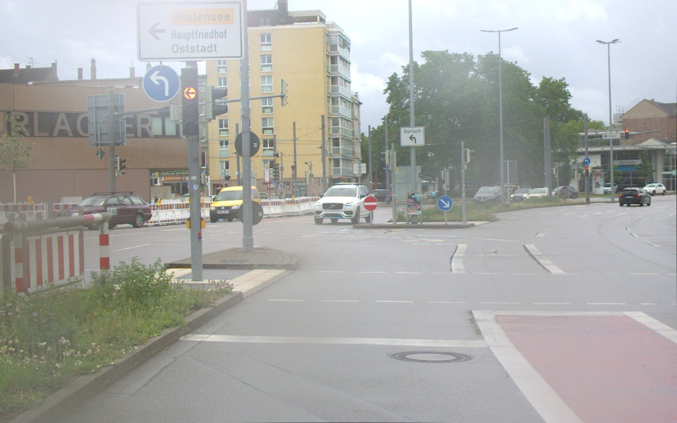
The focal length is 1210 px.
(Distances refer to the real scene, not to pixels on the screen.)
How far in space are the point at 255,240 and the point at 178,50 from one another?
873cm

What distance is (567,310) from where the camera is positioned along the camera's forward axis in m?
15.4

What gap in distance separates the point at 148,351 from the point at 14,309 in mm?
2081

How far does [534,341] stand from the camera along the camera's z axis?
12257mm

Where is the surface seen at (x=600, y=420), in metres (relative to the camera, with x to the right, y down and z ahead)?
(1.76, 1.41, 8.05)

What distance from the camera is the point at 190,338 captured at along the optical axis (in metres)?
11.9

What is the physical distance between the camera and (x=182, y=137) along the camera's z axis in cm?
7190

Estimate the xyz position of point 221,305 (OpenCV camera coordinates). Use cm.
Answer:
(-138, 117, 1451)

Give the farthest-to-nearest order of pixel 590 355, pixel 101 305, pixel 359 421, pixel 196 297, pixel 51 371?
pixel 196 297 → pixel 101 305 → pixel 590 355 → pixel 51 371 → pixel 359 421

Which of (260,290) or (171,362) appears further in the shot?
(260,290)

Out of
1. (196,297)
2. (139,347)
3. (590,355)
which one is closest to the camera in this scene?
(139,347)

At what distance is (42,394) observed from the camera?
8.13 meters

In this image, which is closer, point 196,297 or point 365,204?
point 196,297

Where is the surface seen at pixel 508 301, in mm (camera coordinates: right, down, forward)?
(2390, 1297, 16749)

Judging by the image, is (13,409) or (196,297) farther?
(196,297)

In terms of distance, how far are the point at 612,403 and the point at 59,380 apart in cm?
391

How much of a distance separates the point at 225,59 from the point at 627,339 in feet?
30.2

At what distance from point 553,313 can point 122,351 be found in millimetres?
6530

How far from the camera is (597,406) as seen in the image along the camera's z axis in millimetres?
8528

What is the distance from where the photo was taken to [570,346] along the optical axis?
11805mm

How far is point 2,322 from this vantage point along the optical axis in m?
11.3

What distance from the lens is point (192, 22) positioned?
19343 mm

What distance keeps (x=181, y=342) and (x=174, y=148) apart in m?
60.9
